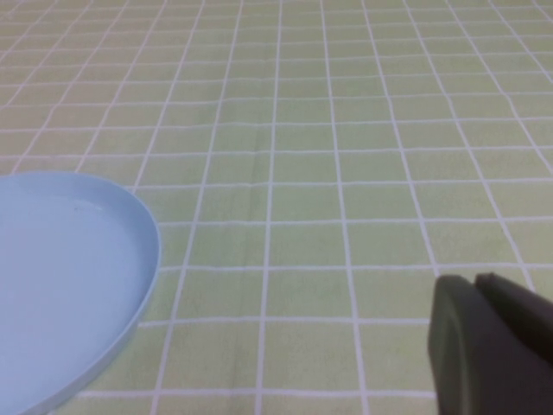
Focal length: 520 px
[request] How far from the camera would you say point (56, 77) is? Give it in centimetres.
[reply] ~52.5 centimetres
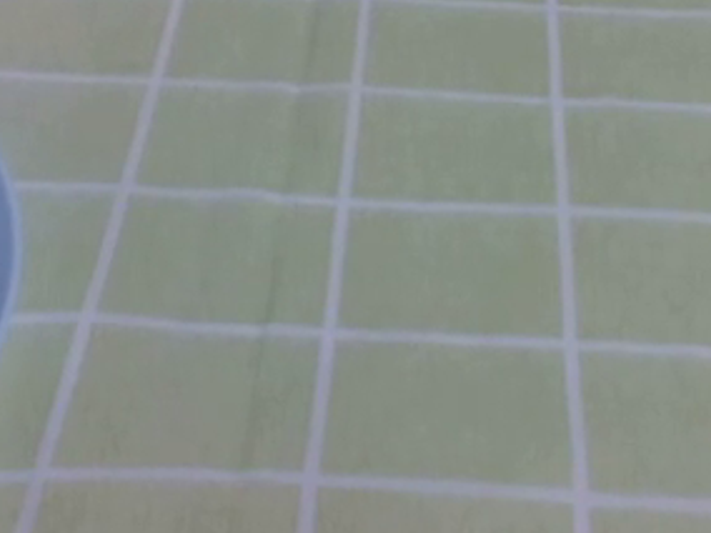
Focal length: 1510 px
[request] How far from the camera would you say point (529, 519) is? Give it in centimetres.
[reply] ~27.7 centimetres
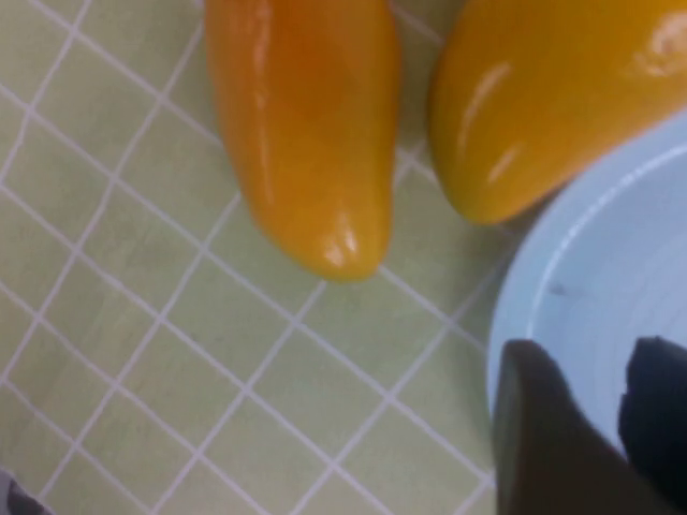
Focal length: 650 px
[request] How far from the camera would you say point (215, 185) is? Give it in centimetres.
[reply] ~26.6 centimetres
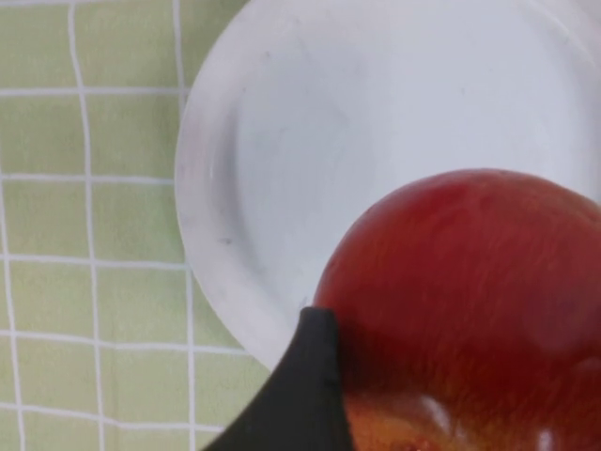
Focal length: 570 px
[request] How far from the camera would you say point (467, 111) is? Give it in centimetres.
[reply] ~22.8 centimetres
